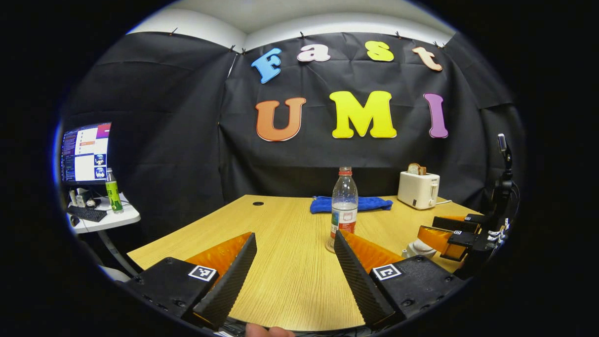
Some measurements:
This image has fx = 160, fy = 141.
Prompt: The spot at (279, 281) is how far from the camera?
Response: 20.6 cm

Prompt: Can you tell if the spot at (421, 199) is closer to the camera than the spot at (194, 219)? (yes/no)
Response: Yes

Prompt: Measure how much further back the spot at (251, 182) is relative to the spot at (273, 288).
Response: 67.0 cm

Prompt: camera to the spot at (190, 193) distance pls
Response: 69.2 cm

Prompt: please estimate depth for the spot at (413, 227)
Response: 35.6 cm

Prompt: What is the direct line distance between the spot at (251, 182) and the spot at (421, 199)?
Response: 83.8 cm

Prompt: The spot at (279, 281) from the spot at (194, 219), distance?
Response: 74.0 cm

